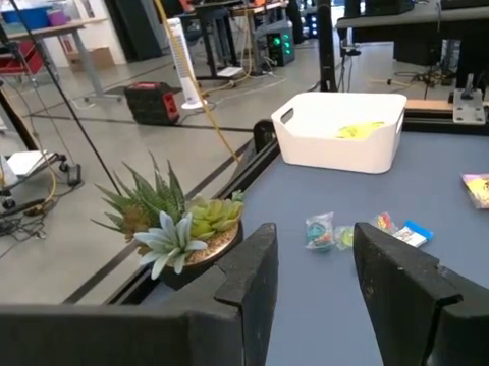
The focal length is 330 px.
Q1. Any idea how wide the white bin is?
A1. about 187 millimeters

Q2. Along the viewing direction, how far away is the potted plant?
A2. about 281 millimeters

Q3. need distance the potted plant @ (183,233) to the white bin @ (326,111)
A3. about 391 millimeters

